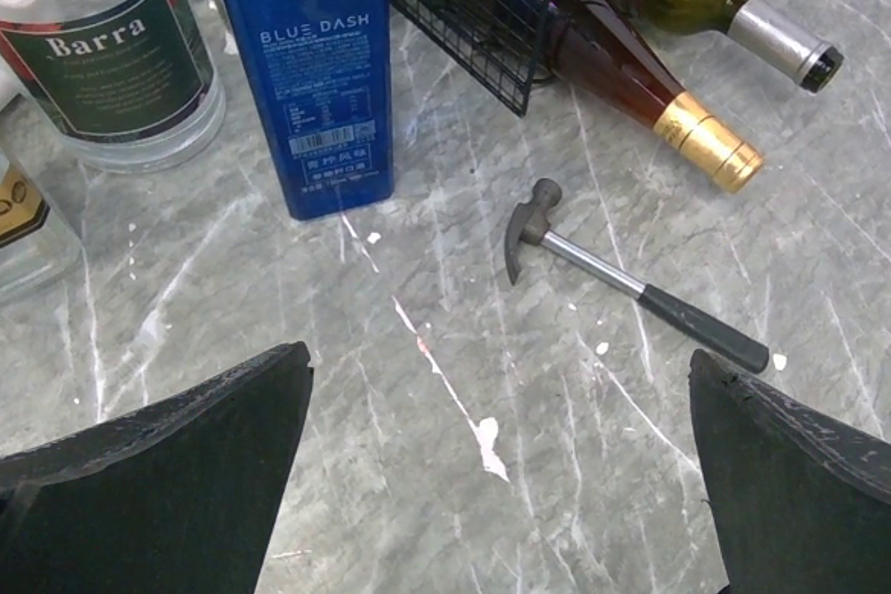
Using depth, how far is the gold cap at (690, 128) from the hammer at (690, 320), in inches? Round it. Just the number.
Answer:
4
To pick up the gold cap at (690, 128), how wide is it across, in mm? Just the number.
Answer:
27
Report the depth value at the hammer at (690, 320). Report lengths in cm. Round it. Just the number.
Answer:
37
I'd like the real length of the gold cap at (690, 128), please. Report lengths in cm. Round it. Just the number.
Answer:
6
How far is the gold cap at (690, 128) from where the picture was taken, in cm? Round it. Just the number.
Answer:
38
